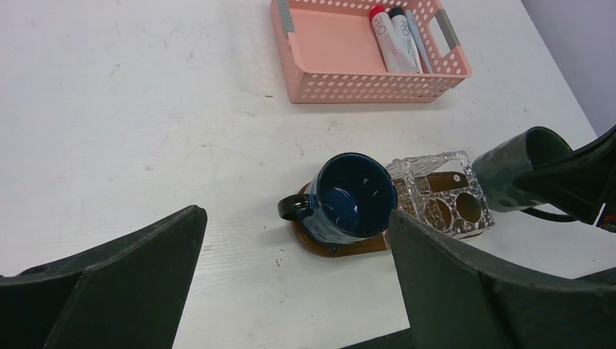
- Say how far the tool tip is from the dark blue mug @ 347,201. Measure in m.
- 0.247 metres from the fingertips.
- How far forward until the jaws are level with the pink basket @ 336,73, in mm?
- About 285 millimetres.
